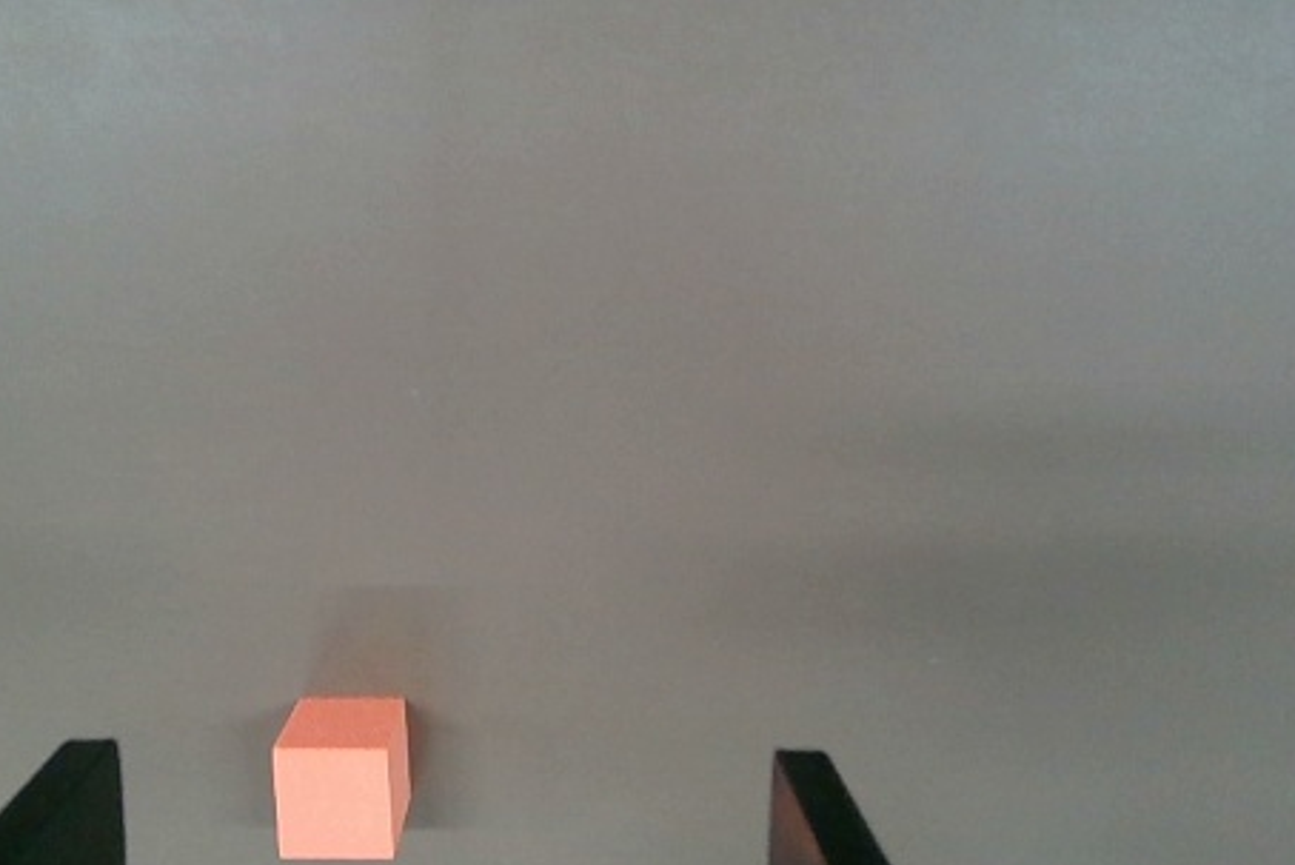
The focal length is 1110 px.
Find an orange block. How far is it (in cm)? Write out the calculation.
Pixel: (338, 777)
Endpoints: (342, 697), (342, 860)
Span in pixels = 860 - 697 = 163 px
True span ≈ 8.4 cm
Depth = focal length × true span / span in pixels = 1110 × 8.4 / 163 = 57.2 cm
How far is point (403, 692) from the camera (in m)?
0.620
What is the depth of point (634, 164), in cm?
56.3
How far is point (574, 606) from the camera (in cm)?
60.7
